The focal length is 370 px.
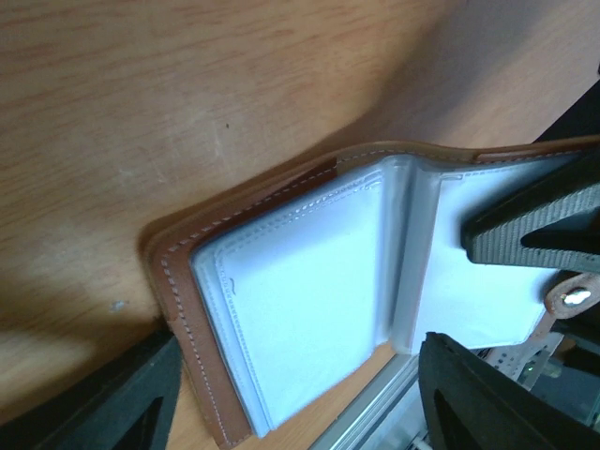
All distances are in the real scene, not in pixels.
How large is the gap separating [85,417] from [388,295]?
0.104 meters

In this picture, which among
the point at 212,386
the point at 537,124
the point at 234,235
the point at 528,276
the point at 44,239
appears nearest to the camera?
the point at 44,239

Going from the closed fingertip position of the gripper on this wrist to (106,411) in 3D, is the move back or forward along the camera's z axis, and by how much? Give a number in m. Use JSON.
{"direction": "back", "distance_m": 0.030}

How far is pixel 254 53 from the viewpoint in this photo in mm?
74

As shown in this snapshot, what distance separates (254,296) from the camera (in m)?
0.095

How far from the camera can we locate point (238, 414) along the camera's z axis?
0.394 ft

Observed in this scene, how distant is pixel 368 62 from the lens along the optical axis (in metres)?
0.100

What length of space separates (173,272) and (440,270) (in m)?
0.086

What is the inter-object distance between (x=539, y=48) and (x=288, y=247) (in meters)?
0.185

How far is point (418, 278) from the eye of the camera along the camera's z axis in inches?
4.93

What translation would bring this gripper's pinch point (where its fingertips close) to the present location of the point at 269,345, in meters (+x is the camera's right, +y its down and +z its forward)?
(-0.009, 0.003, 0.013)

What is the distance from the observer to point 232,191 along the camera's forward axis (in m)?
0.088

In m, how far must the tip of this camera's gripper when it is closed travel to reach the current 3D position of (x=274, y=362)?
0.022

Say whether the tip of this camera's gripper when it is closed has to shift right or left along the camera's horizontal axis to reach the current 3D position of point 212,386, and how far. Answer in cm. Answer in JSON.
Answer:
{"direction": "left", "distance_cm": 2.5}

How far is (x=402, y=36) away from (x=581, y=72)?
0.857 ft

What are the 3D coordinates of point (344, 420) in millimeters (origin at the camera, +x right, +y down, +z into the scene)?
(34, 142, 262)

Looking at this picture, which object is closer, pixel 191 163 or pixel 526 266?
pixel 191 163

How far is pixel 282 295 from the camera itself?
101mm

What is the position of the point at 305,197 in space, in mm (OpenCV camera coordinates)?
(2, -6, 93)

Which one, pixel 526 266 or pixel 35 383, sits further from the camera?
pixel 526 266

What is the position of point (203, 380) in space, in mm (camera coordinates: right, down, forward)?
(-26, 44, 103)

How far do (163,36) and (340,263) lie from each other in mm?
76

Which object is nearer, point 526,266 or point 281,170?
point 281,170

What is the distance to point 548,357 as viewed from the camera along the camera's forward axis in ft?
2.364

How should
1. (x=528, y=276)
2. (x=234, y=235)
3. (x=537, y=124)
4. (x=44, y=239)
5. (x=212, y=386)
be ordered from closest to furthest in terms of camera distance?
(x=44, y=239), (x=234, y=235), (x=212, y=386), (x=528, y=276), (x=537, y=124)

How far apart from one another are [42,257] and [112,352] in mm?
32

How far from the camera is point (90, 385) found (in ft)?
0.216
